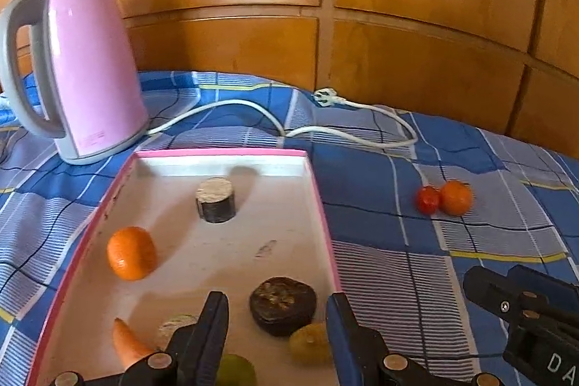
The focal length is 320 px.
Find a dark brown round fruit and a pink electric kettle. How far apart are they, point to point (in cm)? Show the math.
Dark brown round fruit: pixel (283, 305), depth ~ 18.7 cm
Pink electric kettle: pixel (81, 69), depth ~ 28.0 cm
Offset across the image ~ 31.2 cm
Depth offset = 28.0 - 18.7 = 9.3 cm
Distance = sqrt(offset across the image**2 + depth offset**2) = sqrt(31.2**2 + 9.3**2) = 32.6 cm
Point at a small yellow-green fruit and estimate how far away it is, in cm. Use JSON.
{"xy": [309, 343], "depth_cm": 16.8}
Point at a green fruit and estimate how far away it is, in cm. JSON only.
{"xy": [233, 382], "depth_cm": 14.5}
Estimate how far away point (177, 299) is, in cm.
21.1
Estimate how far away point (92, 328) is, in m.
0.183
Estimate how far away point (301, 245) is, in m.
0.255
